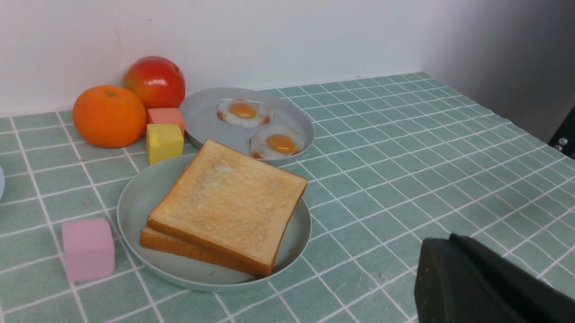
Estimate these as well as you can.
Between pixel 95,89 and pixel 525,184, the more distant from the lens is pixel 525,184.
As far as I can tell, pixel 162,186 is 42.5 centimetres from the camera.
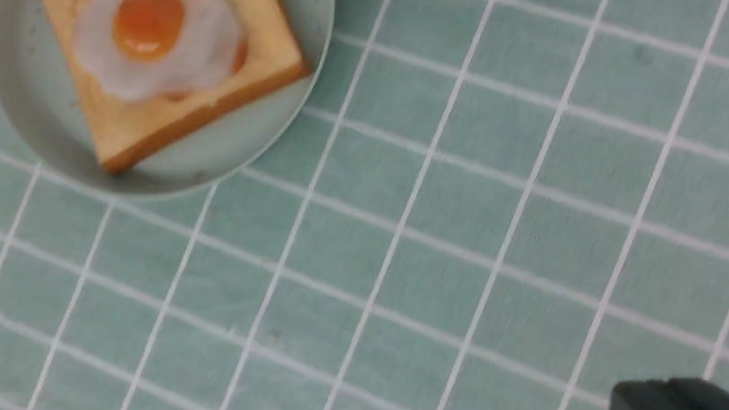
As far as I can tell, pixel 388,89 is 39.7 centimetres from the camera.
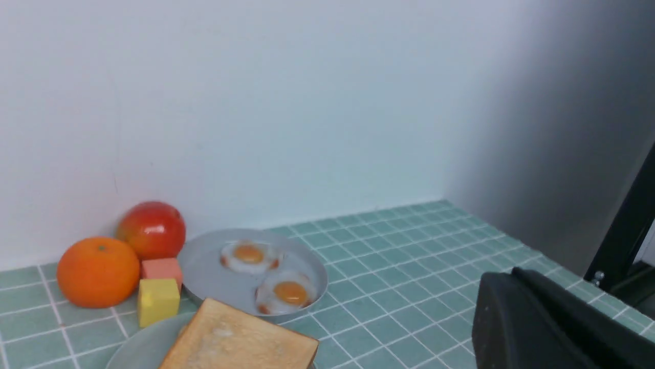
As far as I can tell, pixel 30,99 is 44.7 centimetres from the camera.
